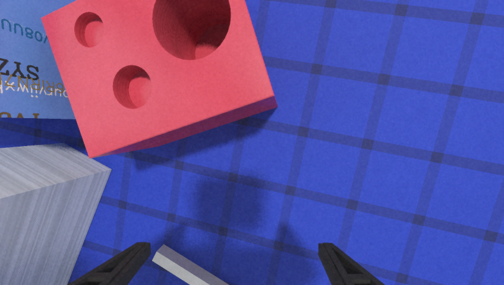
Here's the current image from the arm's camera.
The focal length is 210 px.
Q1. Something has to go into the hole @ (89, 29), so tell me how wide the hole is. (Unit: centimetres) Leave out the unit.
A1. 1.8

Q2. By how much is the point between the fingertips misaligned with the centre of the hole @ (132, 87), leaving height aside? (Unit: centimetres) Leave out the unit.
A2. 9.2

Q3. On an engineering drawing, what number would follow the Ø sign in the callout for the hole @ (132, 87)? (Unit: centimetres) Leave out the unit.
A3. 2.2

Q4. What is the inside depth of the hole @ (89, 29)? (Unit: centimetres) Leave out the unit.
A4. 0.6

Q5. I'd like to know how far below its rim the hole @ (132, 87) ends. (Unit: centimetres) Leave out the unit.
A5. 1.2

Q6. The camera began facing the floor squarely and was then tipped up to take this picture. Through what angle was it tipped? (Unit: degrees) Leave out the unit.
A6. 10

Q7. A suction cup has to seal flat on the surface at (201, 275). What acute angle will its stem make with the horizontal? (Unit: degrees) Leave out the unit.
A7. 1

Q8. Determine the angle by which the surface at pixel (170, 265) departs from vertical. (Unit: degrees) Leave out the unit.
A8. 90

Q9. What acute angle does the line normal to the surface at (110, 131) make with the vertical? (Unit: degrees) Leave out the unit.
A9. 0

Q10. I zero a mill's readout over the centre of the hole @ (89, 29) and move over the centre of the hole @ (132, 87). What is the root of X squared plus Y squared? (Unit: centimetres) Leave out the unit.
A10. 3.8

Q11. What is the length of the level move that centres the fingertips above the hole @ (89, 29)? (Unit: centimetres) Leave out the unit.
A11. 12.9

